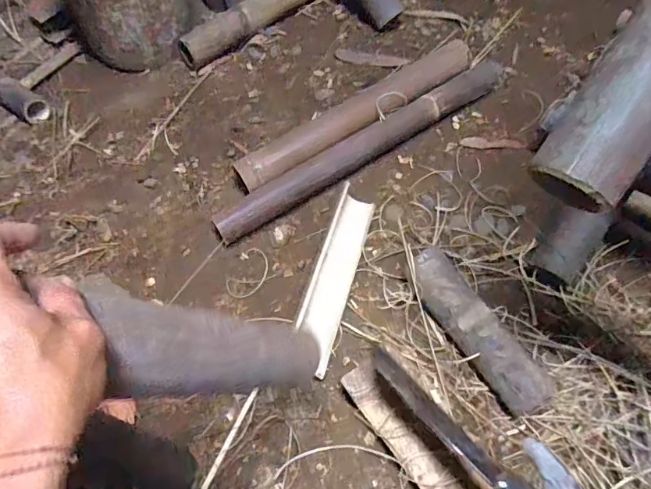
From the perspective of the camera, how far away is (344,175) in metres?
0.922

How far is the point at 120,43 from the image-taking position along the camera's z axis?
107.4cm

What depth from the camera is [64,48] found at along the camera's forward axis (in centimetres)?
117.8

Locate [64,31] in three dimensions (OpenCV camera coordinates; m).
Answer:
(-0.672, -0.547, 1.179)

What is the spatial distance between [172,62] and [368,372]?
91.2cm

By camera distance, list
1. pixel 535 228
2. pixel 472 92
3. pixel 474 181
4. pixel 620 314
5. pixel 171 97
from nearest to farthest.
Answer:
pixel 620 314, pixel 535 228, pixel 474 181, pixel 472 92, pixel 171 97

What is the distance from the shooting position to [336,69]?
1.088 meters

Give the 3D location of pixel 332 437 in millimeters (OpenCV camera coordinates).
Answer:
(11, 280, 667)

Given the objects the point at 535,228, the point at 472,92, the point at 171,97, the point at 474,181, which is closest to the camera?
the point at 535,228

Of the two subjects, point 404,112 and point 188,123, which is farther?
point 188,123

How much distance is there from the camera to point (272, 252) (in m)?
0.852

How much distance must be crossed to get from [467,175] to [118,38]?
0.851 meters

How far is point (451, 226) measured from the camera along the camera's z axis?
845 millimetres

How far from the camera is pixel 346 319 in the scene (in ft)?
2.495

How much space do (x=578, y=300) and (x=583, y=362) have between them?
10.3 cm

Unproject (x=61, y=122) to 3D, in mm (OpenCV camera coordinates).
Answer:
(-614, -284, 1065)

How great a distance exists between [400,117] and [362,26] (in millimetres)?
372

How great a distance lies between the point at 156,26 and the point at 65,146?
1.125 ft

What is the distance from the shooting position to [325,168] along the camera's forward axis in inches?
35.84

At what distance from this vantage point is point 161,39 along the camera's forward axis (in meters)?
1.084

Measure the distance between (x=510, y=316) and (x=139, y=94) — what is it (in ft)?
3.153

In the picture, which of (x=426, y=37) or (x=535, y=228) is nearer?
(x=535, y=228)
